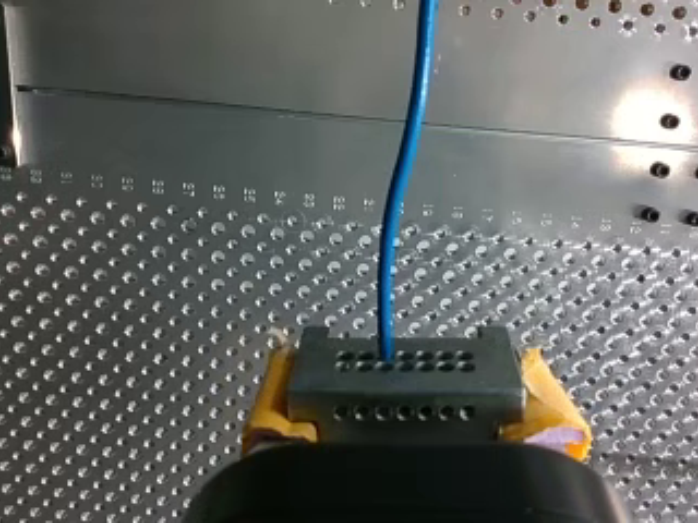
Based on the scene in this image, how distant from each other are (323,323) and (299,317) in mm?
18

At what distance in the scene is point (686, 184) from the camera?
0.420 metres

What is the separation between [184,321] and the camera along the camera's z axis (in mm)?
472

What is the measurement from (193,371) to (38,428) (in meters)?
0.128

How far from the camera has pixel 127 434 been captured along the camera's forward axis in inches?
19.74

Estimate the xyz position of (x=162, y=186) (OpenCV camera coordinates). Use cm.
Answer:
(-12.3, -5.0, 44.7)

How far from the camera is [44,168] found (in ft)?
1.473

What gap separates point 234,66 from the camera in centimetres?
42.1

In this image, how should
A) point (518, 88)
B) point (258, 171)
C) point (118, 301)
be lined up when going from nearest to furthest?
point (518, 88) → point (258, 171) → point (118, 301)

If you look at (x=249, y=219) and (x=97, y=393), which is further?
(x=97, y=393)

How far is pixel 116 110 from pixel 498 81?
0.243 meters

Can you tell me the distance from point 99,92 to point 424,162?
21.2 cm

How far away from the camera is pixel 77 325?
48.3 centimetres

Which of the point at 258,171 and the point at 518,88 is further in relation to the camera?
the point at 258,171

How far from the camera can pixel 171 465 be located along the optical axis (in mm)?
506

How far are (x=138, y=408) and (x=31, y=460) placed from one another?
9.6cm

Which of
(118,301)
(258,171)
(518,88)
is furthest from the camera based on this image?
(118,301)

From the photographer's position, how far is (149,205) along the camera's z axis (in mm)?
451

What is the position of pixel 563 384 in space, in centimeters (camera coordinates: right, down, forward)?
(15.6, 8.9, 46.6)

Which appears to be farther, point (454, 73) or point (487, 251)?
point (487, 251)

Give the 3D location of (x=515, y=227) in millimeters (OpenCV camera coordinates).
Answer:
(112, -23, 437)

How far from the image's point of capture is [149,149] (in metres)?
0.440

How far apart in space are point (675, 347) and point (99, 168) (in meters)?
0.413
